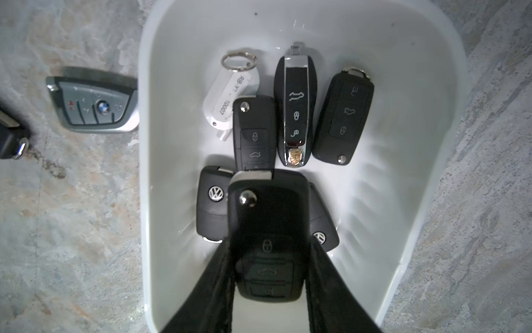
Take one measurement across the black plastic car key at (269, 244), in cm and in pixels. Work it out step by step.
Real span: about 5.9 cm
Edges: (267, 170), (271, 301)
Apparent span = sqrt((271 - 267)^2 + (301 - 170)^2) = 131 px
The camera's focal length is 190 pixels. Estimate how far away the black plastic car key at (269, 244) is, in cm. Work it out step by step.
Depth = focal length * real span / apparent span = 190 * 5.9 / 131 = 8.6 cm
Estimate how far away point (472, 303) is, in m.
0.201
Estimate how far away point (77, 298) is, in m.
0.198
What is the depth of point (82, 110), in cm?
15.6
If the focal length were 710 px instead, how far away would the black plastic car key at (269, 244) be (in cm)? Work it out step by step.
Depth = focal length * real span / apparent span = 710 * 5.9 / 131 = 32.0 cm
